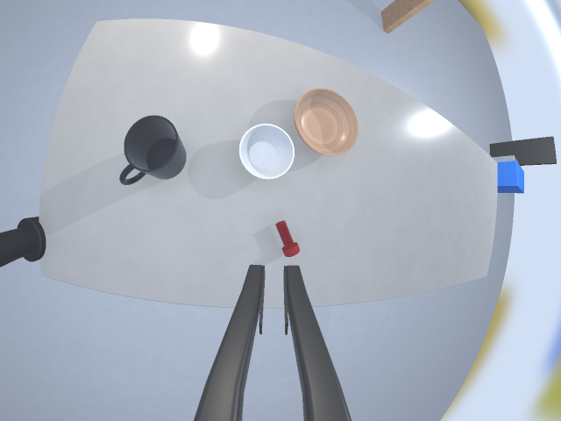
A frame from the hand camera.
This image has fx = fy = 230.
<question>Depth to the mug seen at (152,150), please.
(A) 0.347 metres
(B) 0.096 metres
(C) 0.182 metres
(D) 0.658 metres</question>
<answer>A</answer>
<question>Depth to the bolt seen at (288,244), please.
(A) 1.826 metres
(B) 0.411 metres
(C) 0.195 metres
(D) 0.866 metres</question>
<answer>B</answer>
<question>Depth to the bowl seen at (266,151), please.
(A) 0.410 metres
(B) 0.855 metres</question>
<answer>A</answer>
